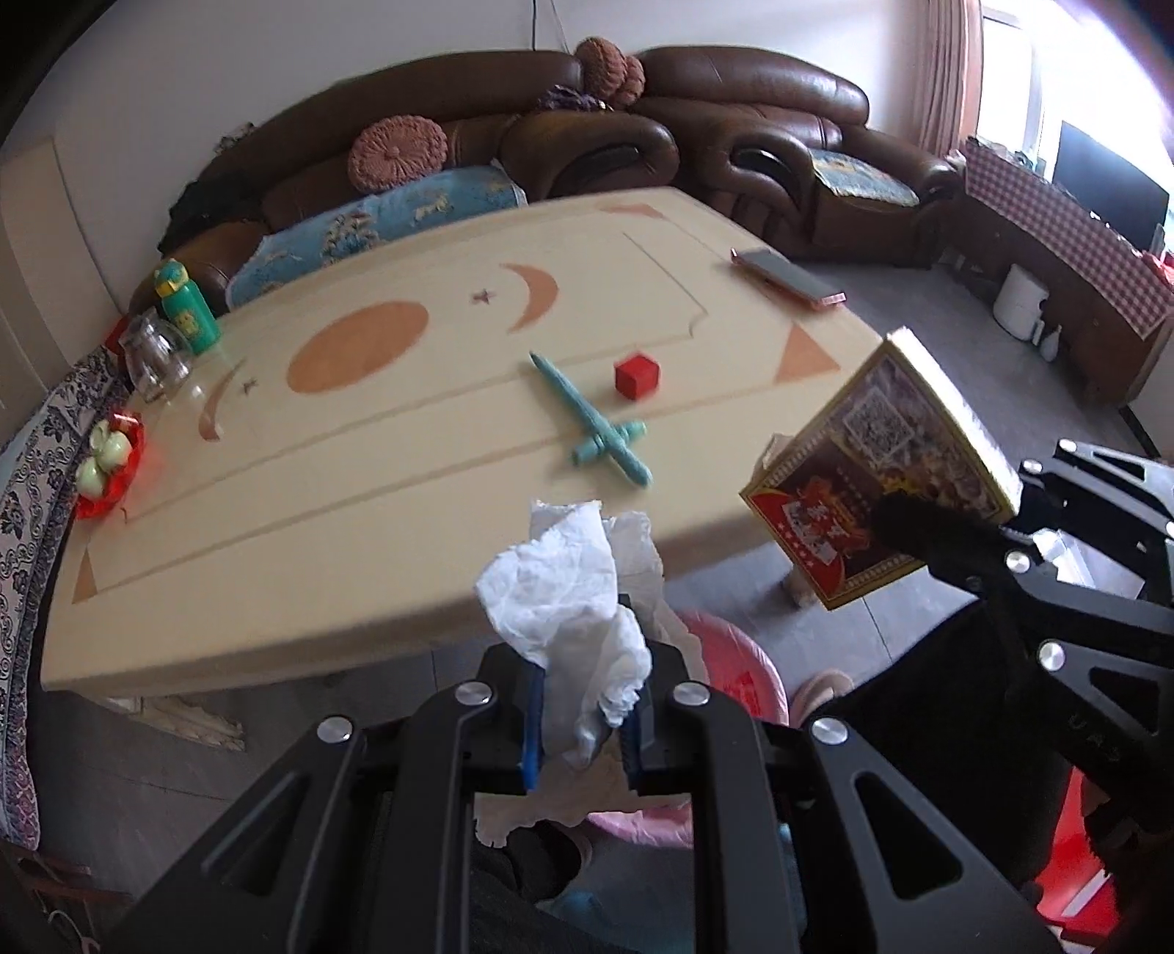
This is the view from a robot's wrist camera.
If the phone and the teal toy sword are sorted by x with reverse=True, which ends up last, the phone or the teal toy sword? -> The teal toy sword.
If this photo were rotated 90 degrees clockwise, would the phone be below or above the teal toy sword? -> Below.
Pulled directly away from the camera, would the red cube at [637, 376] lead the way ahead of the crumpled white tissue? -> Yes.
